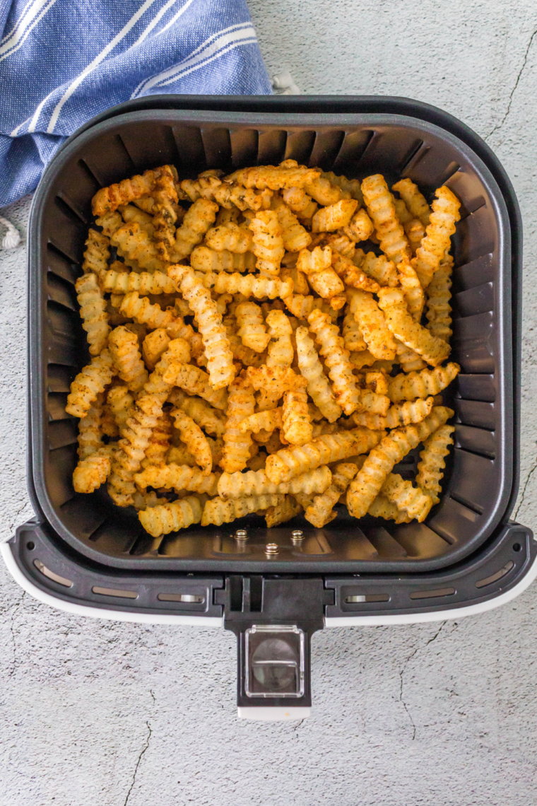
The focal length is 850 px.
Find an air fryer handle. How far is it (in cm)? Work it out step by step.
Pixel: (275, 643)
Opposite edges: (273, 718), (276, 580)
Span in pixels = √((276 − 273)² + (718 − 580)²) = 138 px
Real span ≈ 6.5 cm
Distance from the camera = focal length × real span / span in pixels = 850 × 6.5 / 138 = 40.0 cm
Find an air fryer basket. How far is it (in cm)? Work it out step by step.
Pixel: (343, 551)
Opposite edges: (266, 715), (290, 96)
Span in pixels = √((290 − 266)² + (715 − 96)²) = 619 px
Real span ≈ 30.3 cm
Distance from the camera = focal length × real span / span in pixels = 850 × 30.3 / 619 = 41.6 cm
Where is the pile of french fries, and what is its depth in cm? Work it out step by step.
Pixel: (266, 346)
Opposite edges: (69, 395), (449, 301)
Span in pixels = √((449 − 69)² + (395 − 301)²) = 391 px
Real span ≈ 21.0 cm
Distance from the camera = focal length × real span / span in pixels = 850 × 21.0 / 391 = 45.7 cm
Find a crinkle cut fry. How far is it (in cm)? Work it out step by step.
Pixel: (206, 326)
Opposite edges: (184, 266), (229, 384)
Span in pixels = √((229 − 184)² + (384 − 266)²) = 126 px
Real span ≈ 6.5 cm
Distance from the camera = focal length × real span / span in pixels = 850 × 6.5 / 126 = 43.8 cm
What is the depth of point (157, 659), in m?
0.507
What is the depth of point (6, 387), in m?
0.505
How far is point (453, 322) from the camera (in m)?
0.475
